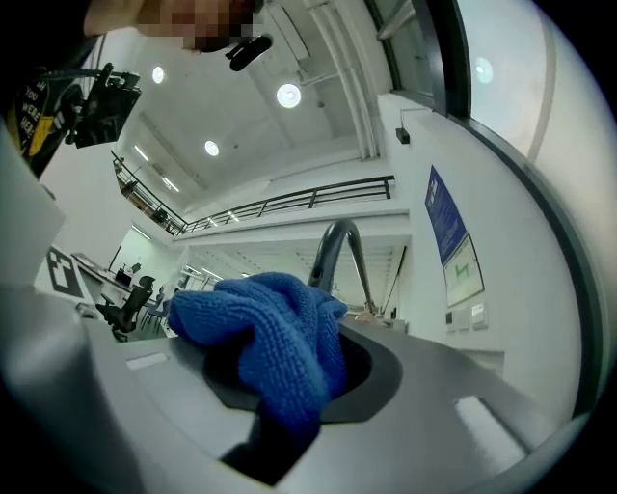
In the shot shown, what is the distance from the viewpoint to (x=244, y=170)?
4.73 m

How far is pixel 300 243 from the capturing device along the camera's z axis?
2045 mm

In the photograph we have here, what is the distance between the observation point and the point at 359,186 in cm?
239.9

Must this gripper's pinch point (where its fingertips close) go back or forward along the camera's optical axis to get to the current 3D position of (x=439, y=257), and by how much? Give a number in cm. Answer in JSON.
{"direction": "forward", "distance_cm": 53.2}

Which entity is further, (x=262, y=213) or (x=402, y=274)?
(x=262, y=213)

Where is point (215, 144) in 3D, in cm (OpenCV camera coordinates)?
(-271.8, -293.9, 332.1)

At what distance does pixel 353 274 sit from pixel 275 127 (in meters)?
4.42

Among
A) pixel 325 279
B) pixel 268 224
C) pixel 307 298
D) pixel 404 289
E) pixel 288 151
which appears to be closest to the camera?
pixel 307 298

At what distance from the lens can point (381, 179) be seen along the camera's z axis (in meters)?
2.25

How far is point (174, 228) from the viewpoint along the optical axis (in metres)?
5.04

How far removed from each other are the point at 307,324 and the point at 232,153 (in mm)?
5665

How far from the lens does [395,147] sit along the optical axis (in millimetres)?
1516

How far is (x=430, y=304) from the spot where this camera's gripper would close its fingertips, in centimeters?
105.4

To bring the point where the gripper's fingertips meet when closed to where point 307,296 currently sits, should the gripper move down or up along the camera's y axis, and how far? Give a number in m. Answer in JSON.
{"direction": "up", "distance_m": 0.021}

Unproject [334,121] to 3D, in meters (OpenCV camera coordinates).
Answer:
(0.665, -3.258, 3.126)

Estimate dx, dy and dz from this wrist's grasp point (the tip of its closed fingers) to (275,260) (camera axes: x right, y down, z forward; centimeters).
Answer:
(-79.5, 30.7, 332.0)

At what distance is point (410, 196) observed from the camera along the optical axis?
1277 millimetres

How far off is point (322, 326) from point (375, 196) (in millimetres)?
2455

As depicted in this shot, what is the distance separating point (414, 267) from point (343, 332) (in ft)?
5.20

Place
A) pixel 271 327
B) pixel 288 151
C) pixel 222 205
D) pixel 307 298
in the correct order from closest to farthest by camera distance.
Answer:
pixel 271 327 < pixel 307 298 < pixel 288 151 < pixel 222 205

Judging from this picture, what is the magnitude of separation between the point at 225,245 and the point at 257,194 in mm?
2034

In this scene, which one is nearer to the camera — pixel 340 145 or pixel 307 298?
pixel 307 298

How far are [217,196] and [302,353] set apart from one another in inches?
245.62

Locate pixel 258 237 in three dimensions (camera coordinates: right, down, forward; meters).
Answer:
(-0.846, -0.122, 2.395)

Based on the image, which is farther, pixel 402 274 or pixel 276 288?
pixel 402 274

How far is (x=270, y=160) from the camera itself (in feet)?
14.25

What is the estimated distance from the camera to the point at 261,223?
2.45 meters
